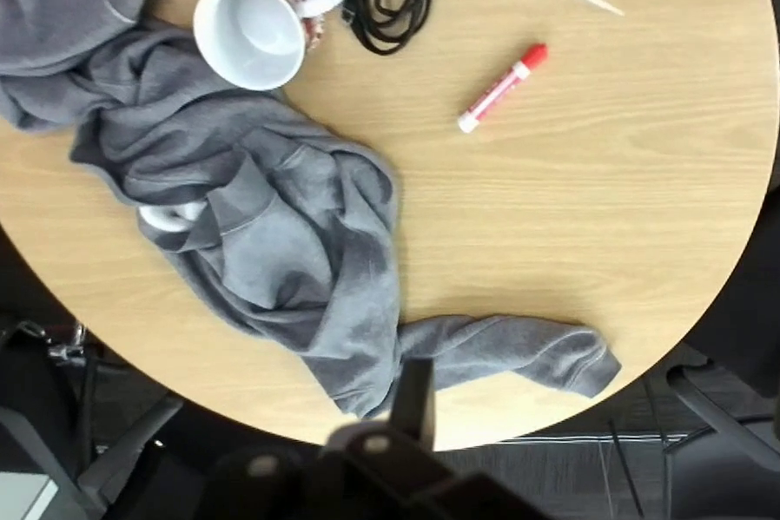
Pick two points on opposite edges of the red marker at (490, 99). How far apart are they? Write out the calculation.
Actual span ~ 12.0 cm
Edge pixels: (460, 129), (546, 46)
Span in the image = sqrt((546 - 460)**2 + (129 - 46)**2) = 120 px
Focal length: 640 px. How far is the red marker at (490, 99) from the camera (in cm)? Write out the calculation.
Depth = focal length * actual span / span in the image = 640 * 12.0 / 120 = 64.0 cm
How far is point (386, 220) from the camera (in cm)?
71.9
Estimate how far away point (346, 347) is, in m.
0.775
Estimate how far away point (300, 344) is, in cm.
76.9
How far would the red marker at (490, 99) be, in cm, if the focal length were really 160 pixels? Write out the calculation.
Depth = focal length * actual span / span in the image = 160 * 12.0 / 120 = 16.0 cm
